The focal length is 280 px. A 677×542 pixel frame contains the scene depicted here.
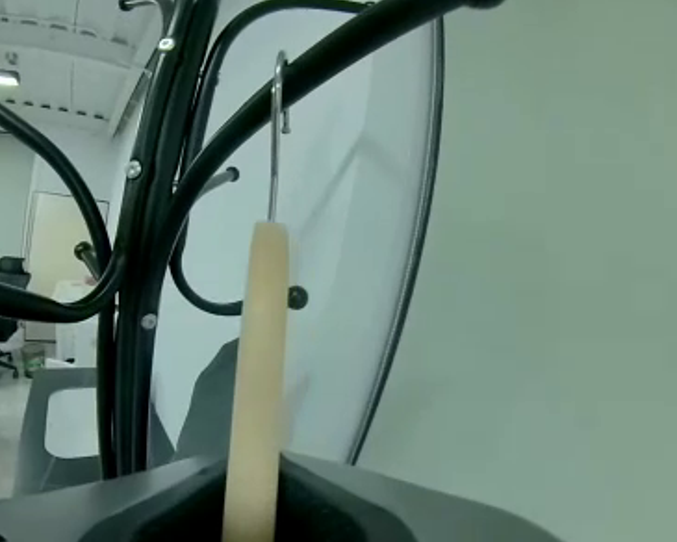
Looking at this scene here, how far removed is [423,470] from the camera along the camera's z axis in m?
0.434

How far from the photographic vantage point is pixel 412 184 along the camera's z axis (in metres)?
0.503

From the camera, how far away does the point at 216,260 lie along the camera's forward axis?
64.7cm

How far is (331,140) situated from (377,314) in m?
0.288

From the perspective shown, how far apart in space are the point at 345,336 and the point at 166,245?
0.327 meters

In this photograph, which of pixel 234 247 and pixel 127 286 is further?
pixel 234 247

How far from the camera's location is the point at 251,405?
0.073 metres

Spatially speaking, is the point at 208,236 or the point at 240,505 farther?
the point at 208,236

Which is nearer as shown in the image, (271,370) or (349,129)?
(271,370)

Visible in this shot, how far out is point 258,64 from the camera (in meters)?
0.628

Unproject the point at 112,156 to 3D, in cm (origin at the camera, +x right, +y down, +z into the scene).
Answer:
(-275.6, -160.7, 274.6)

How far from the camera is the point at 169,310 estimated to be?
0.794 metres

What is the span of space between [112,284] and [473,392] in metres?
0.488

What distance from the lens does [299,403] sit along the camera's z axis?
0.395m

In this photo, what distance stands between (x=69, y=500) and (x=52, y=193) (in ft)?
13.270

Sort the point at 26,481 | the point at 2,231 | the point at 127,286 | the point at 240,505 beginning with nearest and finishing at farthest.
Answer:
the point at 240,505
the point at 127,286
the point at 26,481
the point at 2,231

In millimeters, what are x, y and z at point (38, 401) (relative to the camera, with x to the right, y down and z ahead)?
(-1030, 448, 544)

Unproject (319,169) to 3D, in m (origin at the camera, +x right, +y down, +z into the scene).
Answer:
(-0.024, -0.155, 0.430)

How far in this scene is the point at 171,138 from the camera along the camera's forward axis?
0.162 m

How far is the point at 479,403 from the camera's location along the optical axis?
0.410 meters

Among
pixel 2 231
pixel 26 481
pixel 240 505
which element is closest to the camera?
pixel 240 505

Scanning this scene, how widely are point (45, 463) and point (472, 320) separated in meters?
1.056

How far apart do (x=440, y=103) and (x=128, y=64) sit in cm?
235.8
